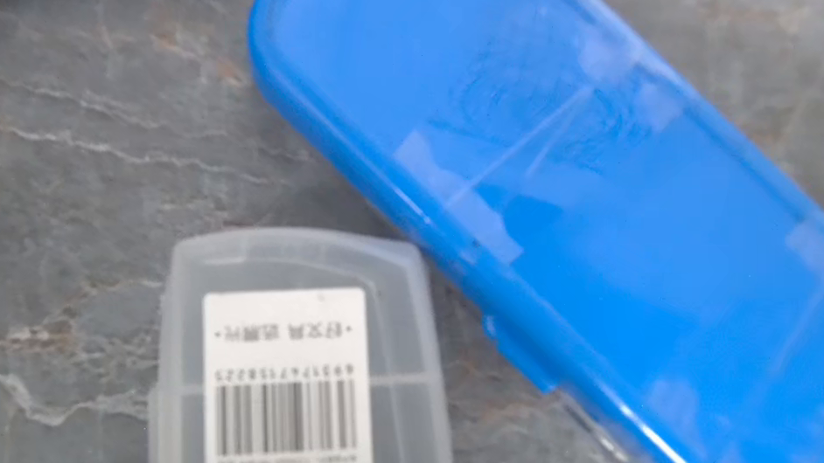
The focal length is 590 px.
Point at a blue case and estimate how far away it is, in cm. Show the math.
Pixel: (670, 286)
Endpoints: (579, 404), (790, 180)
Span in pixels = √((790 - 579)² + (404 - 180)²) = 308 px
Real span ≈ 5.0 cm
Depth = focal length × real span / span in pixels = 590 × 5.0 / 308 = 9.6 cm
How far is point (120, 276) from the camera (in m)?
0.10
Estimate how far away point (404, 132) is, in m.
0.10
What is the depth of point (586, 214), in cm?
9.5
